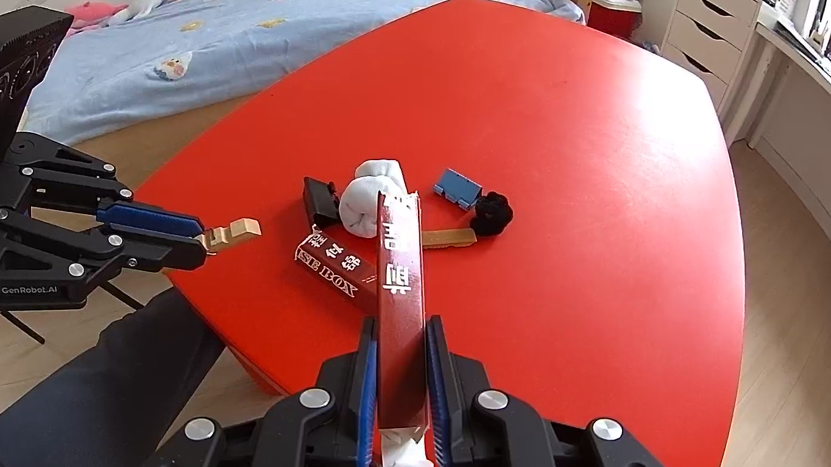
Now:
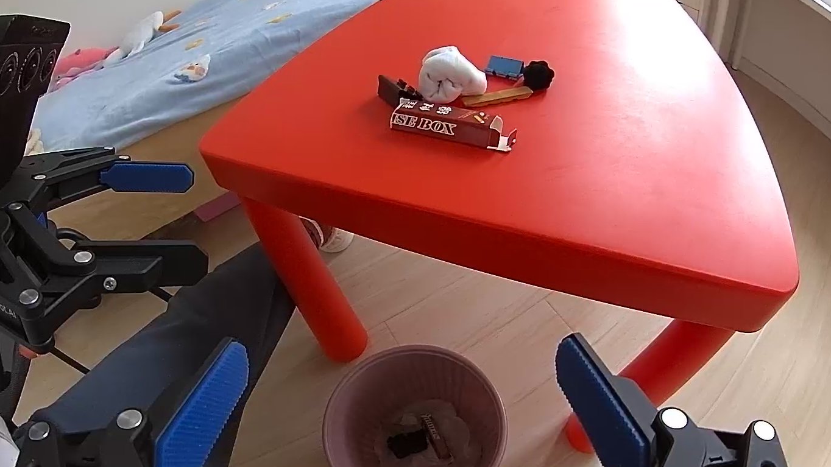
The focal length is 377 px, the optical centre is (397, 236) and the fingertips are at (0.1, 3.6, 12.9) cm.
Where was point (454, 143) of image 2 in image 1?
[354, 306]
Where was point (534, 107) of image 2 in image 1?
[472, 262]
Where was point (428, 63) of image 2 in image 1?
[351, 188]
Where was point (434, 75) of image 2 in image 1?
[354, 206]
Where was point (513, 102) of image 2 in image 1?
[449, 250]
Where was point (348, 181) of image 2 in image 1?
[232, 326]
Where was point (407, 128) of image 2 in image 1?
[310, 269]
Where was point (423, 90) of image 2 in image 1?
[343, 217]
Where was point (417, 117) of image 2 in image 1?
[320, 263]
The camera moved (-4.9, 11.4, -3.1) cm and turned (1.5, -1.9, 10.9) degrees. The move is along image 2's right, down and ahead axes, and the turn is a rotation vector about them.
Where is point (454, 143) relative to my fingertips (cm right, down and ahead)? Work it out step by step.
Same point in image 1: (354, 306)
Lens distortion: small
Corrected for the turn = (354, 306) rotated by (-1.5, 1.9, -10.9) degrees = (381, 322)
Shift in y = 322 - 143 = 179 px
Pixels from centre = 322 - 236 = 86 px
Depth = (focal length * move down - pixels from centre * move ahead) / shift = (377 * 11.4 - 86 * (-3.1)) / 179 = (4297.8 - (-266.6)) / 179 = 4564.4 / 179 = 25.5 cm
Right of the camera ≈ 4.0 cm
Down from the camera ≈ -6.5 cm
Offset = (right, down, depth) - fingertips = (4.0, -6.5, 25.5) - (0.1, 3.6, 12.9) = (3.9, -10.1, 12.6) cm
Between the fingers? no
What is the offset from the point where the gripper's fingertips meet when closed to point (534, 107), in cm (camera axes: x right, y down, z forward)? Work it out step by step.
Same point in image 1: (472, 262)
Lens distortion: too large to triangulate
Depth ≈ 26.8 cm
Right of the camera ≈ 10.7 cm
Down from the camera ≈ -10.1 cm
Offset = (right, down, depth) - fingertips = (10.7, -10.1, 26.8) - (0.1, 3.6, 12.9) = (10.6, -13.7, 13.9) cm
Between the fingers? no
